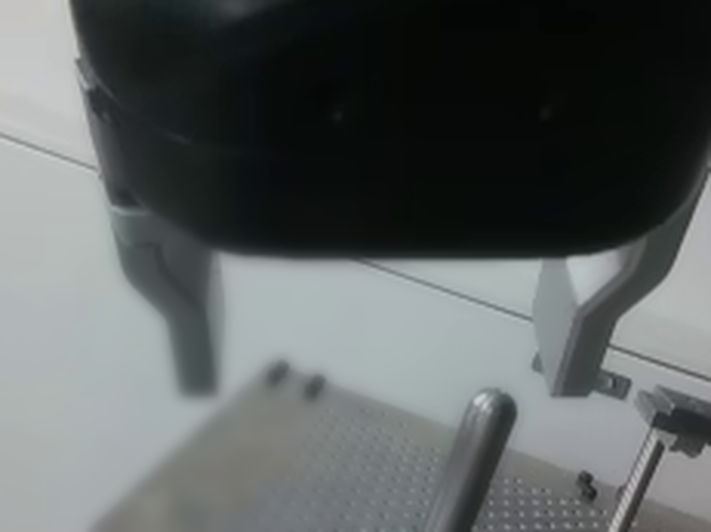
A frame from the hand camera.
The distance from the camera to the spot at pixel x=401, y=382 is 121 cm.
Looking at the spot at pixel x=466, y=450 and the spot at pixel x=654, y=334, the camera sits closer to the spot at pixel x=466, y=450.
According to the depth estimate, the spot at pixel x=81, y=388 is 128 cm from the camera.
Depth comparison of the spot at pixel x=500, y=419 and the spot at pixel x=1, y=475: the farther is the spot at pixel x=1, y=475.
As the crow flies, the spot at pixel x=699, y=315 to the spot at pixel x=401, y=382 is 44 cm.
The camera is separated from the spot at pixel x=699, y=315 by 133 cm.
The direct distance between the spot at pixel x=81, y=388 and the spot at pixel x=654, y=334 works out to 78 cm.
